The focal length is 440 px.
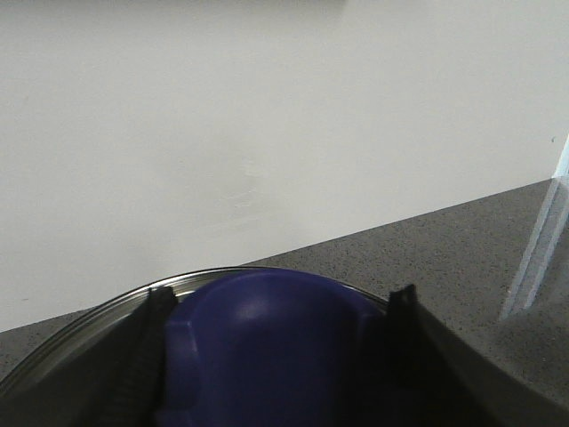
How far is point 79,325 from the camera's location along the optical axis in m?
0.159

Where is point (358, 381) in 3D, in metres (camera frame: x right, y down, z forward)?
(0.018, 0.045, 0.106)

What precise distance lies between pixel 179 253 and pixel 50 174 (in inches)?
5.08

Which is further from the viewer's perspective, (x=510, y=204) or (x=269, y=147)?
(x=510, y=204)

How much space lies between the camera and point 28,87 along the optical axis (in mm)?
289

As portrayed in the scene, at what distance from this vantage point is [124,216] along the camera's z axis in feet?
1.181

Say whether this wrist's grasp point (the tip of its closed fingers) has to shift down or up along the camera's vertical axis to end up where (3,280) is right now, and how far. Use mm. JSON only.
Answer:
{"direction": "down", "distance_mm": 32}

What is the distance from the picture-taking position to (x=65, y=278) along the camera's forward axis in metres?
0.361

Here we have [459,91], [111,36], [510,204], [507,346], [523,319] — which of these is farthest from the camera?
[510,204]

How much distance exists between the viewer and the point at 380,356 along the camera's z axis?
0.350 ft

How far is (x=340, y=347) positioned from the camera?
11.0 centimetres

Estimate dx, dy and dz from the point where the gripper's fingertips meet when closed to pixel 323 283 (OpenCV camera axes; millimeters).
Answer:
(11, -10, 1)

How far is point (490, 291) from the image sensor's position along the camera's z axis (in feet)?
1.413

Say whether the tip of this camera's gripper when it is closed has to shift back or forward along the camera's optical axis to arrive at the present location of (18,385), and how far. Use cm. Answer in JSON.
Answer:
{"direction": "forward", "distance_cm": 2.3}

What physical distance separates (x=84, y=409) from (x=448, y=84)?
19.08 inches

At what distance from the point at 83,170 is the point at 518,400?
12.73 inches

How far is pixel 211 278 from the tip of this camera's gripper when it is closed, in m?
0.095

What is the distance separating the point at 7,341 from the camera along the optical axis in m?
0.346

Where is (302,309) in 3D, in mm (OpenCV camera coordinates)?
(5, 30, 115)

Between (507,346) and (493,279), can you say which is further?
(493,279)

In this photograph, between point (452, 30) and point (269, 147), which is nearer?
point (269, 147)

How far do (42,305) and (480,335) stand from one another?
0.369m

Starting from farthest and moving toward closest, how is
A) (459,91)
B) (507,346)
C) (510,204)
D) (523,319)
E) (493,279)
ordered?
1. (510,204)
2. (459,91)
3. (493,279)
4. (523,319)
5. (507,346)

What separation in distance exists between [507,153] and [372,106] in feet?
0.836

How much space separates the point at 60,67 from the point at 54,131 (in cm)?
4.4

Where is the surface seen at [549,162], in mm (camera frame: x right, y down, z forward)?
(385, -49, 644)

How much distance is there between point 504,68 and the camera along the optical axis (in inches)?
20.03
